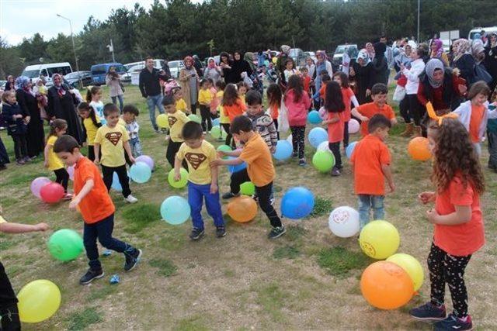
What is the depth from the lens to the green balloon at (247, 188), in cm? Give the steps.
Edges: (240, 188), (254, 188)
Real span parallel to the image plane ≈ 21.3 cm
Span in pixels = 254 − 240 = 14 px
Focal length ≈ 400 px
Depth = focal length × real span ÷ span in pixels = 400 × 21.3 ÷ 14 = 608.6 cm
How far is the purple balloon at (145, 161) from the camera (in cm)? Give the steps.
Edges: (135, 158), (154, 168)
Real span parallel to the image plane ≈ 39.5 cm
Span in pixels = √((154 − 135)² + (168 − 158)²) = 21 px
Depth = focal length × real span ÷ span in pixels = 400 × 39.5 ÷ 21 = 752.4 cm
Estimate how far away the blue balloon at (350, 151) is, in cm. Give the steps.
Edges: (356, 141), (348, 158)
Real span parallel to the image plane ≈ 33.7 cm
Span in pixels = √((356 − 348)² + (158 − 141)²) = 19 px
Depth = focal length × real span ÷ span in pixels = 400 × 33.7 ÷ 19 = 709.5 cm
